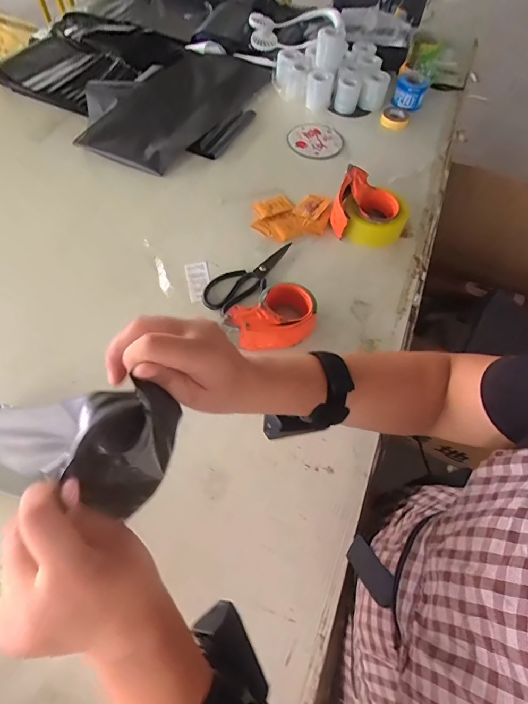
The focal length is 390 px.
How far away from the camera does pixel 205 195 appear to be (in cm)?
84.5

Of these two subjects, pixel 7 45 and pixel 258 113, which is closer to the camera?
pixel 258 113

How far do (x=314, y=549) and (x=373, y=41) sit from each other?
1.346m

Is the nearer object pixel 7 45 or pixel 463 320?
pixel 463 320

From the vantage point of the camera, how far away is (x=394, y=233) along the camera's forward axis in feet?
2.505

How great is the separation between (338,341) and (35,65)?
106.6 centimetres

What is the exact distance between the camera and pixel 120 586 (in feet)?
0.712

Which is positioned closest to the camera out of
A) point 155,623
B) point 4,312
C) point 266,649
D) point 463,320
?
point 155,623

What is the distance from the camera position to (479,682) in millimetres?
222

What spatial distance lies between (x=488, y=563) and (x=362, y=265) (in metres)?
0.575

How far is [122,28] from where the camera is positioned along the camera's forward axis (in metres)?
1.152

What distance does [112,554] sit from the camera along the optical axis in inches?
8.63

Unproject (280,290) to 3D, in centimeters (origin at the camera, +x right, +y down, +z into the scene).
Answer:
(2.7, -10.2, 64.7)

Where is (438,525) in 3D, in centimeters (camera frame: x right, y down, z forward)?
(14.7, 14.7, 32.7)

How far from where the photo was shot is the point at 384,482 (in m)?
0.661

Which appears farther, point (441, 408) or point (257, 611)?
point (257, 611)

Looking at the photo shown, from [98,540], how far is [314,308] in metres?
0.491

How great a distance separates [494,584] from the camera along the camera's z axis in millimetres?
230

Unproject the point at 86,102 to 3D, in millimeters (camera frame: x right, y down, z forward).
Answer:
(-432, -608, 957)

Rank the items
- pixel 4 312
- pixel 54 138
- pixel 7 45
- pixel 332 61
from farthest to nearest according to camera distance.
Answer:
pixel 7 45 → pixel 332 61 → pixel 54 138 → pixel 4 312

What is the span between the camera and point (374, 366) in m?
0.372

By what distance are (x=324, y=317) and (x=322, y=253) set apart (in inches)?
5.56

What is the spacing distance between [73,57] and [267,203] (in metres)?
0.726
